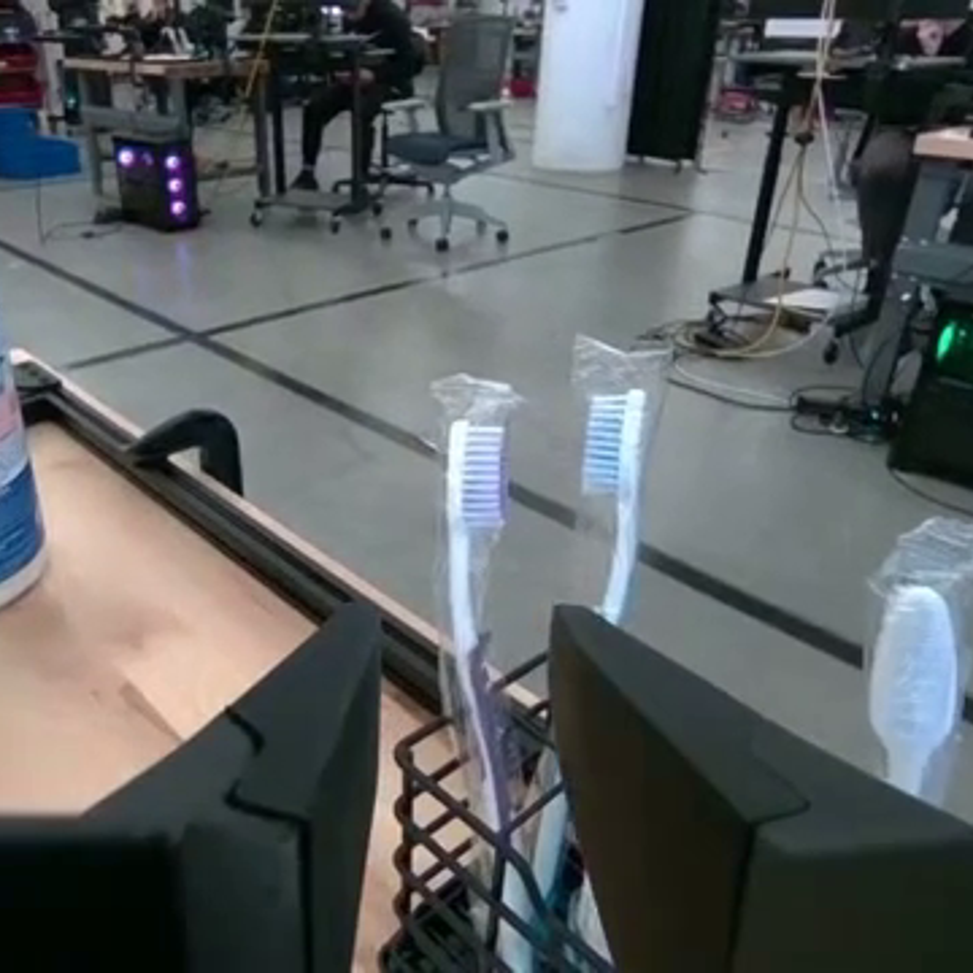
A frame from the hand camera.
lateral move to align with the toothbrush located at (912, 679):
9.8 centimetres to the right.
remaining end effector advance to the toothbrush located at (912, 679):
5.7 centimetres.
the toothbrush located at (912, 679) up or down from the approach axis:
Down.
